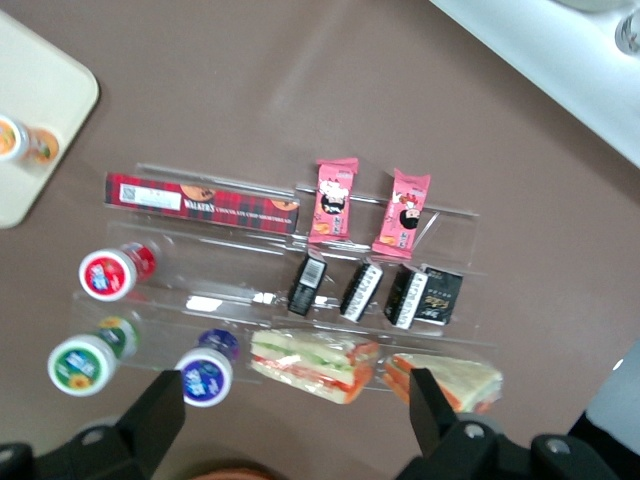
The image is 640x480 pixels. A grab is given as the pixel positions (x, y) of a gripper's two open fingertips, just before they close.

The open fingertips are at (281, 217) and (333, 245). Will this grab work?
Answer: No

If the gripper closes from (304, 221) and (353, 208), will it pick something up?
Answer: No

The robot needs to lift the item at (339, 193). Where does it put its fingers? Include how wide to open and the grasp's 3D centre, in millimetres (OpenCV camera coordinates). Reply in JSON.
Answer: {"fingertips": [[307, 170], [357, 206]], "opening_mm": 88, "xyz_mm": [12, -75, 557]}

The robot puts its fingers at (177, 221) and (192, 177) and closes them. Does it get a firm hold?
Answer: Yes

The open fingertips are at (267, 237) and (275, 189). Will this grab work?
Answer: No

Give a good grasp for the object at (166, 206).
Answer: [[204, 227], [211, 178]]

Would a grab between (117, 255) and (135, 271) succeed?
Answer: No

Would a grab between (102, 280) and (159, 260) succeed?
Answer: No

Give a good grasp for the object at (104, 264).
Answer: [[103, 240], [132, 301]]

